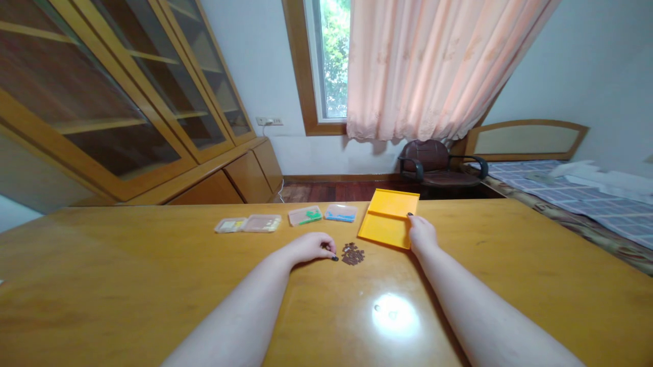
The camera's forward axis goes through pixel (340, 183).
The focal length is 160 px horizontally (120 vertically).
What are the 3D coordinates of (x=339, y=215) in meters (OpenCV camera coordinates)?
(-0.002, 0.135, 0.505)

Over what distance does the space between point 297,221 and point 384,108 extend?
1.374 m

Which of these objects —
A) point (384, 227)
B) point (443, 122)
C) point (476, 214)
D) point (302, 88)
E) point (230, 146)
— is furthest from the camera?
point (443, 122)

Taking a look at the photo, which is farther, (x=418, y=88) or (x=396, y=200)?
(x=418, y=88)

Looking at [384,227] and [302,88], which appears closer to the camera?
[384,227]

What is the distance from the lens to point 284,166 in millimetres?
1721

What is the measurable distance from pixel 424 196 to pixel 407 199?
155.0cm

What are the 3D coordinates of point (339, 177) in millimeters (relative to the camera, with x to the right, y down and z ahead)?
(-4, -89, 1910)

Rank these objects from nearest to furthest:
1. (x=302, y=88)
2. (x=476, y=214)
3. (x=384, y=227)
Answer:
(x=384, y=227) < (x=476, y=214) < (x=302, y=88)

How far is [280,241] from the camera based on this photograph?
429 mm

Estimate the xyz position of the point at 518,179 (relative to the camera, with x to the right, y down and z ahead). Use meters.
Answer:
(1.334, -0.035, 1.184)

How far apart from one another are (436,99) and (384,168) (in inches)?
35.09

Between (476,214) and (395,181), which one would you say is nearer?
(476,214)

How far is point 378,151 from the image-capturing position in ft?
5.483

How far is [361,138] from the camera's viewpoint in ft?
5.095

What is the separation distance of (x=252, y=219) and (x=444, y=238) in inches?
21.87

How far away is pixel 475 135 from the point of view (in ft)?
4.652

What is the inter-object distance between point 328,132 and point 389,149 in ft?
2.172

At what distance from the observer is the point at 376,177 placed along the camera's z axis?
6.250 feet

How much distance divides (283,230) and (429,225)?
0.384 meters

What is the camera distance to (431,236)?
0.347 m

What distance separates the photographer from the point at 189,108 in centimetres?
130.8

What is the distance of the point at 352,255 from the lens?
1.256ft
